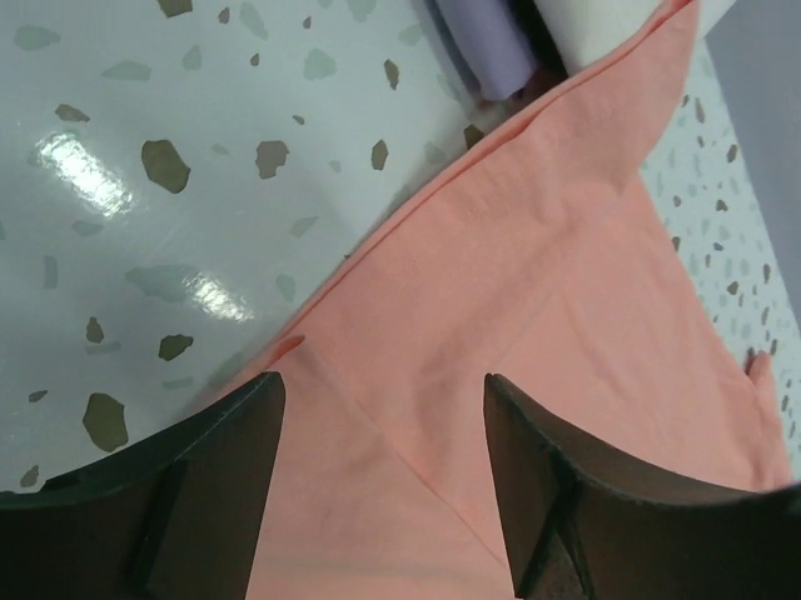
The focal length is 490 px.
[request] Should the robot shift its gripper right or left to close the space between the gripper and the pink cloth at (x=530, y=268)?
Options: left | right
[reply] right
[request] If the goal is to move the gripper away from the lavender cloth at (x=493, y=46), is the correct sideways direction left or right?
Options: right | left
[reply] left
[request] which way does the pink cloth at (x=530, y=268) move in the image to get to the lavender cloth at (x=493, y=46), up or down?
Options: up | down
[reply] up
